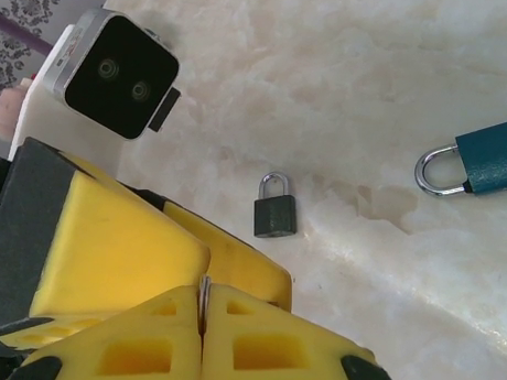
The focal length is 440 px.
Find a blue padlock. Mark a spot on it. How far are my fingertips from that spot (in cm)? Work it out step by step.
Where the fingertips would meet: pixel (197, 310), depth ~ 9.3 cm
Blue padlock: pixel (498, 155), depth ~ 24.0 cm
Forward = object depth - fingertip depth = 24.0 - 9.3 = 14.7 cm
Right of the fingertips ~ 16.9 cm
Down from the fingertips ~ -3.0 cm
Straight-line distance = sqrt(forward**2 + right**2 + down**2) = sqrt(14.7**2 + 16.9**2 + (-3.0)**2) = 22.6 cm
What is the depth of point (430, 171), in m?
0.272
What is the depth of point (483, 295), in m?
0.233
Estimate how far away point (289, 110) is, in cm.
36.3
